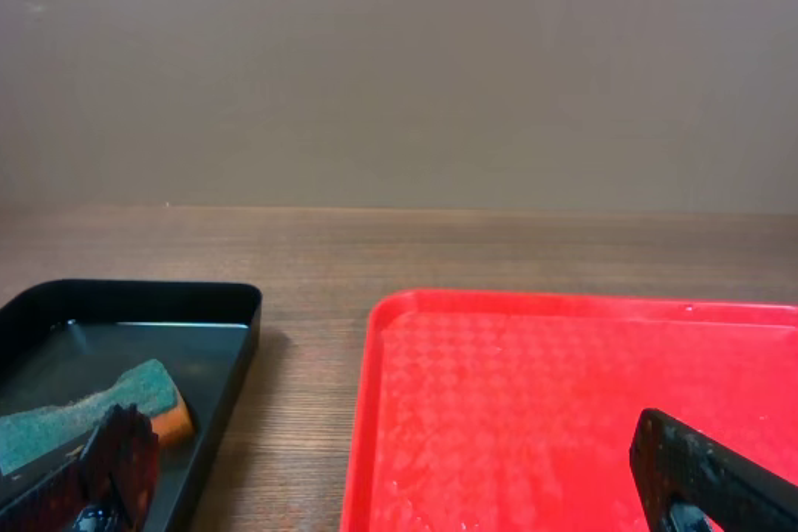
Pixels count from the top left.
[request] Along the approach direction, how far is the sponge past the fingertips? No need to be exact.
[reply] The approach depth from the fingertips to the sponge is about 12 cm.
